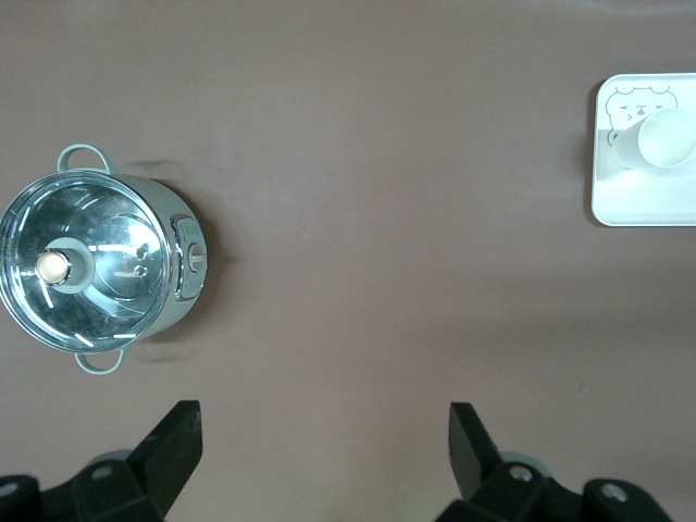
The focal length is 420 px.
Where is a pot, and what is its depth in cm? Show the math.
Location: (104, 252)
Edge pixels: (26, 329), (168, 188)
Apparent size = √((168 - 26)² + (329 - 188)²) = 200 px
True size ≈ 26.7 cm
Depth = focal length · true size / apparent size = 420 · 26.7 / 200 = 56.1 cm
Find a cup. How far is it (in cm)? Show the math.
Location: (660, 141)
Edge pixels: (654, 113), (654, 169)
Apparent size = 169 - 113 = 56 px
True size ≈ 7.2 cm
Depth = focal length · true size / apparent size = 420 · 7.2 / 56 = 54.0 cm
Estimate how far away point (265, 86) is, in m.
0.645
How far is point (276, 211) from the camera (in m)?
0.663
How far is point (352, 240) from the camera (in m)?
0.662
